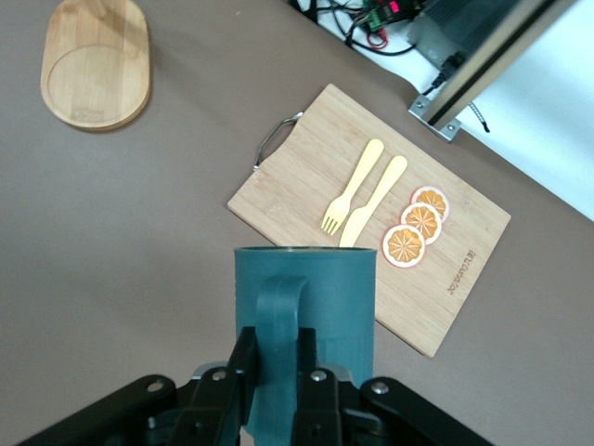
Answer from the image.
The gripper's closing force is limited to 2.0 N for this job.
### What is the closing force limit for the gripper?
2.0 N

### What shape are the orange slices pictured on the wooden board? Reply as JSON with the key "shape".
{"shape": "round"}

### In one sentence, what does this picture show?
A black robotic gripper holds a teal mug over a grey-brown surface with a wooden board printed with a fork, a knife and orange slices, another wooden item at the upper left, and some wiring at the upper right.

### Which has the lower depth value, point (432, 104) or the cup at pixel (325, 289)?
cup at pixel (325, 289)

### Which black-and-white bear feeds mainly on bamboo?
The giant panda

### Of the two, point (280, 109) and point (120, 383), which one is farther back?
point (280, 109)

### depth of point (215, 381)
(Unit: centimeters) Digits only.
11.5

